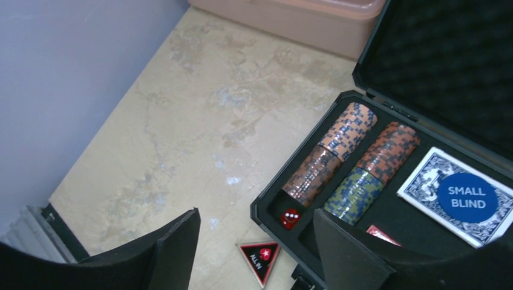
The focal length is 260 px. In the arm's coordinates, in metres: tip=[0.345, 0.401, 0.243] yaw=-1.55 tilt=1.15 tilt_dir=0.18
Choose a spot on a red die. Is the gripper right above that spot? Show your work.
Red die: pixel (291, 217)
Going straight down, the gripper lands at: (313, 236)
Gap right in the picture ≈ -0.019 m
Gap up in the picture ≈ 0.020 m
Picture right, in the arm's axes = (cos(yaw), sin(yaw)) = (cos(-1.55), sin(-1.55)) = (0.021, -1.000)
Picture up, in the arm's axes = (-sin(yaw), cos(yaw)) = (1.000, 0.021)
Move = gap right × picture right + gap up × picture up = -0.019 × (0.021, -1.000) + 0.020 × (1.000, 0.021) = (0.020, 0.019) m
Goal = tip + move = (0.345, 0.401) + (0.020, 0.019) = (0.365, 0.420) m
Length of the move = √(0.020² + 0.019²) = 0.028 m
Lined up (within 0.02 m)? 0.028 ≥ 0.02, so no
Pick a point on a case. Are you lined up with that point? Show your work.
Case: pixel (433, 72)
Going straight down, the gripper lands at: (313, 236)
Gap right in the picture ≈ 0.157 m
Gap up in the picture ≈ 0.163 m
Picture right, in the arm's axes = (cos(yaw), sin(yaw)) = (cos(-1.55), sin(-1.55)) = (0.021, -1.000)
Picture up, in the arm's axes = (-sin(yaw), cos(yaw)) = (1.000, 0.021)
Move = gap right × picture right + gap up × picture up = 0.157 × (0.021, -1.000) + 0.163 × (1.000, 0.021) = (0.166, -0.154) m
Goal = tip + move = (0.345, 0.401) + (0.166, -0.154) = (0.511, 0.247) m
Length of the move = √(0.166² + (-0.154)²) = 0.226 m
Lined up (within 0.02 m)? 0.226 ≥ 0.02, so no
